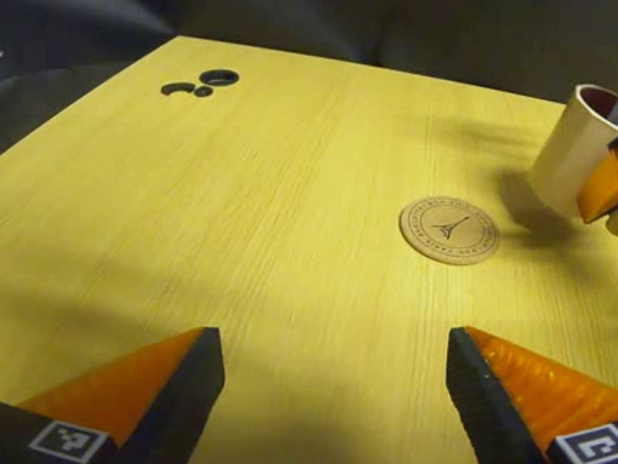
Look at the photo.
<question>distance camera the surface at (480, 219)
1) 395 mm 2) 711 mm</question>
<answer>1) 395 mm</answer>
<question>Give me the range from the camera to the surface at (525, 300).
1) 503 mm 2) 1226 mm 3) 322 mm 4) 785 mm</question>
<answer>3) 322 mm</answer>
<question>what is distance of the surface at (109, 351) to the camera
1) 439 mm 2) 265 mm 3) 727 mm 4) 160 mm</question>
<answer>2) 265 mm</answer>
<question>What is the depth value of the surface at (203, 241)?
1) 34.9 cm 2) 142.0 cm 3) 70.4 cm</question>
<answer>1) 34.9 cm</answer>
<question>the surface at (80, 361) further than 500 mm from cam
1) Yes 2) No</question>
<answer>2) No</answer>
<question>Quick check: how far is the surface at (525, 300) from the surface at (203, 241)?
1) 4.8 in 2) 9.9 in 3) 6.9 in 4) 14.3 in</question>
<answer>2) 9.9 in</answer>
